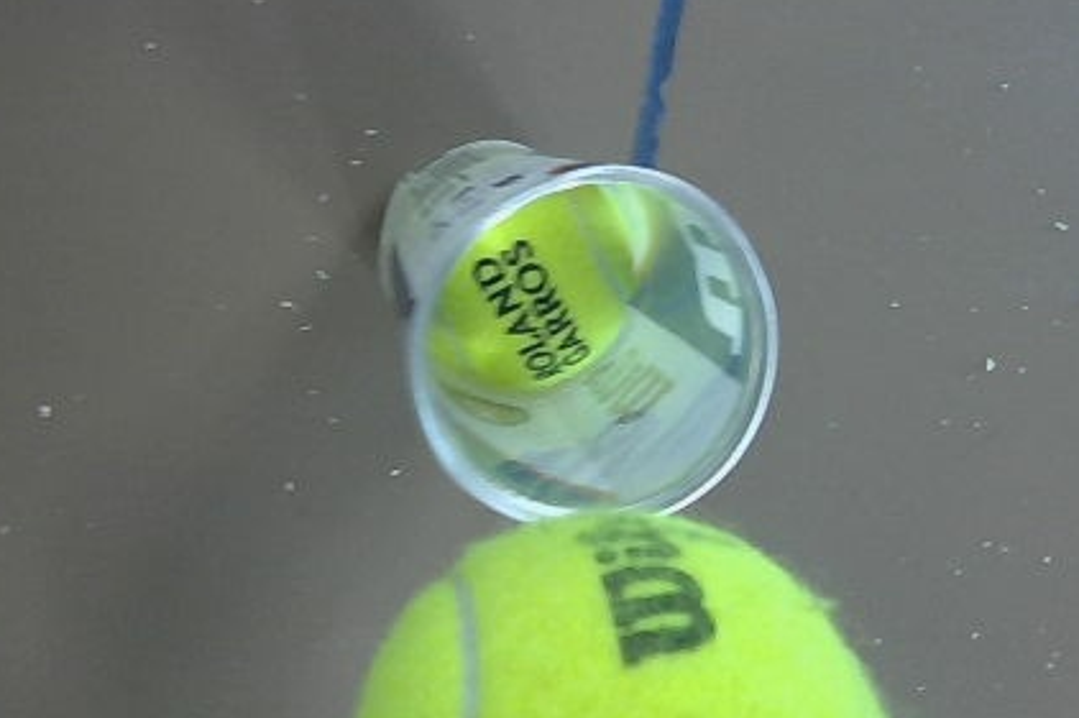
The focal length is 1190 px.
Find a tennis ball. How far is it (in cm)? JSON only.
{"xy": [614, 678], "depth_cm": 12.1}
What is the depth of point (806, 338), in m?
0.475
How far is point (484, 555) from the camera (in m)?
0.140
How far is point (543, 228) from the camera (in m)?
0.311
